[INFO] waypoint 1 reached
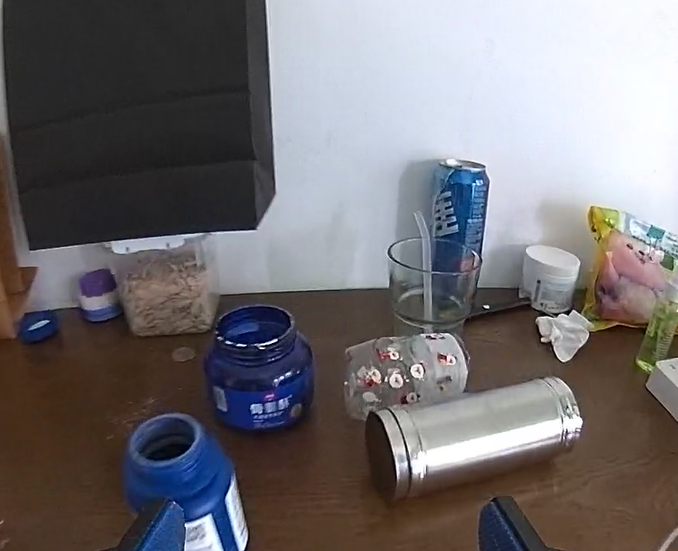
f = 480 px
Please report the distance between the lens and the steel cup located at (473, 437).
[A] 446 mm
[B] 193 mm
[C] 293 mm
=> [C]
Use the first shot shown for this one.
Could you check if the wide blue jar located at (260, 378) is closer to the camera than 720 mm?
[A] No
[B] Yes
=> [B]
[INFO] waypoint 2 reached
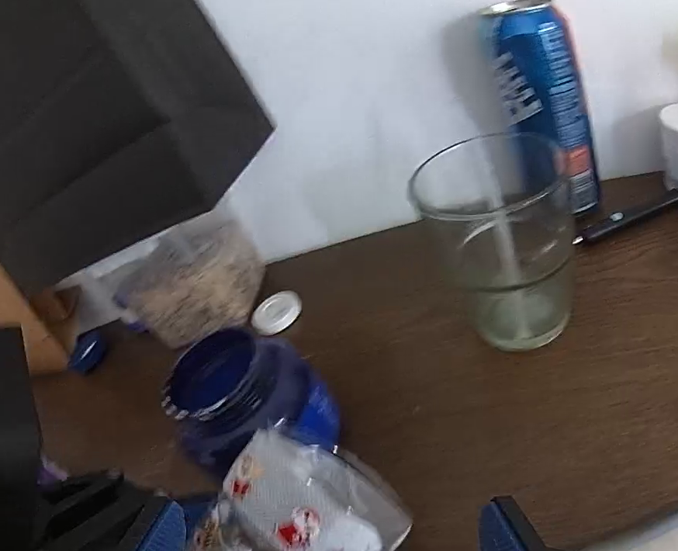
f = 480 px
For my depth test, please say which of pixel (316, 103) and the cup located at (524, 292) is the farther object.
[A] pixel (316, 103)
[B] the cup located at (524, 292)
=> [A]
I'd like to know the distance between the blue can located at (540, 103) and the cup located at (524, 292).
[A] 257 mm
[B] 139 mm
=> [B]
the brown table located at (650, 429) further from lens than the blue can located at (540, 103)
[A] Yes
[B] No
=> [B]
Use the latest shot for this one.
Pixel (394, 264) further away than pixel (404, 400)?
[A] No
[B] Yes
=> [B]
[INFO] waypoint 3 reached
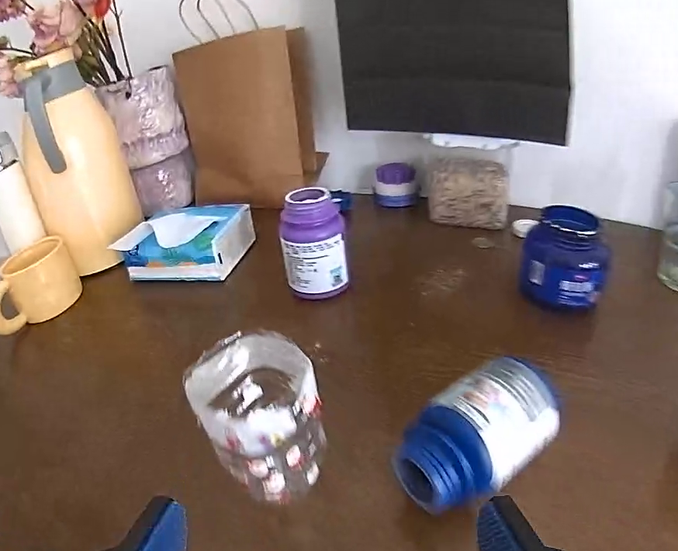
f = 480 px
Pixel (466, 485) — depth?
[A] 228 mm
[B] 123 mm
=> [A]
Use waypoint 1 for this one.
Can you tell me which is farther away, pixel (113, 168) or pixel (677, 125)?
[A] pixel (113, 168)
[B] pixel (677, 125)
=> [B]
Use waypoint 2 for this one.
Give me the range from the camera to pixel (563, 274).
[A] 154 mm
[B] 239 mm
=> [B]
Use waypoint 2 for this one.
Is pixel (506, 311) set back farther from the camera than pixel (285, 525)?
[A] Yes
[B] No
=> [A]
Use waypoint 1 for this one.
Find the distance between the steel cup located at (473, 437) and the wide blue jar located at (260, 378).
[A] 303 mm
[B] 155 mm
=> [B]
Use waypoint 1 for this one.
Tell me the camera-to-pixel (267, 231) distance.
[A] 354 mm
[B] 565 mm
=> [B]
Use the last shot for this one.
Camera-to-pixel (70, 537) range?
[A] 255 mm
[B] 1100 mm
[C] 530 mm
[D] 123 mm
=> [A]
